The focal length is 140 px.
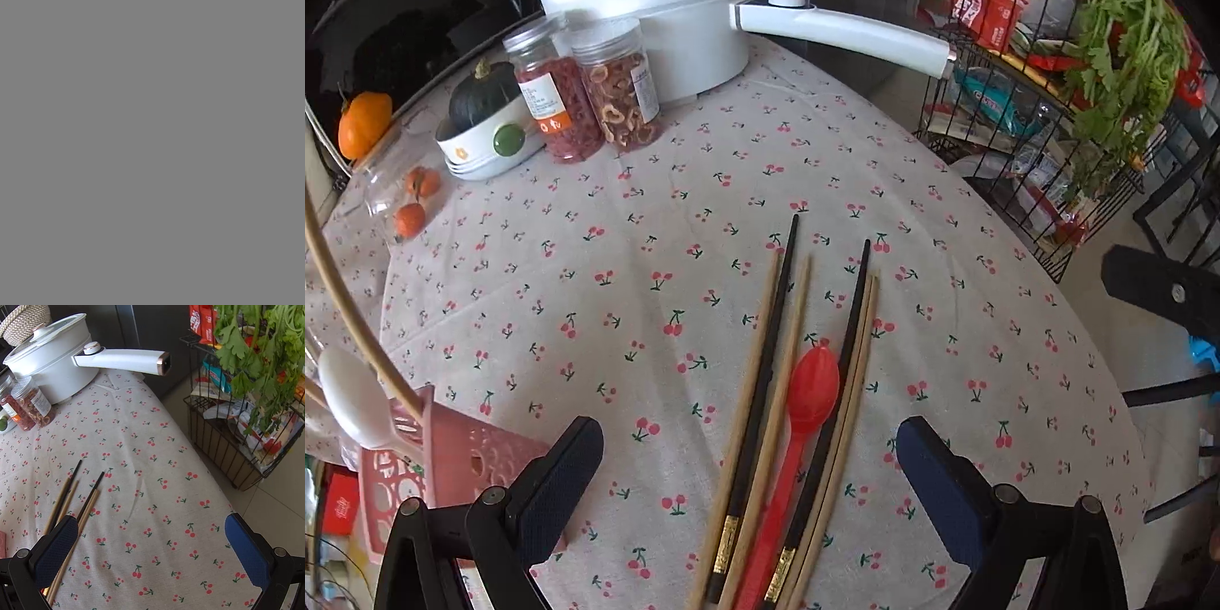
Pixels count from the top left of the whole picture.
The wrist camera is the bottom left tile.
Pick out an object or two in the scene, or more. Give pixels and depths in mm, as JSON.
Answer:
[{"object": "long handle", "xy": [124, 360], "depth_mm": 268}, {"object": "chopsticks", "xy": [90, 496], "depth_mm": 251}]

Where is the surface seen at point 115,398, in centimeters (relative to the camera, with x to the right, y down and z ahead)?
(-8.1, -12.9, 36.3)

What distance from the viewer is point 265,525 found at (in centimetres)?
46.5

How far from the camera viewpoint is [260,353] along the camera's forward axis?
0.129 m

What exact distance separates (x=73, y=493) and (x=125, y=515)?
0.099 meters

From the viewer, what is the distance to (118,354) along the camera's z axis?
27.1 cm

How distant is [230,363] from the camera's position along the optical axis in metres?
0.148

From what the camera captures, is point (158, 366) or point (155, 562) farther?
point (158, 366)

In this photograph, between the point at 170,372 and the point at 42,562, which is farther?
the point at 170,372

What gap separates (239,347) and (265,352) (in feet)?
0.105

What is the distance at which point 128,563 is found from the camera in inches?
7.61

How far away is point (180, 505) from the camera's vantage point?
0.738 feet

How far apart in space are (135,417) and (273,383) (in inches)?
9.62

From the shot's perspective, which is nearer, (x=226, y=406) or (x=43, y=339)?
(x=43, y=339)

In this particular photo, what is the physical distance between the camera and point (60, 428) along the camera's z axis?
34.4 cm

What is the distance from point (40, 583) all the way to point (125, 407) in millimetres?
334

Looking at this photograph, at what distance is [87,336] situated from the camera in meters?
0.324

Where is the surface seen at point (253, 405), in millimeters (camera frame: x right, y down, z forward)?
(189, -99, 276)
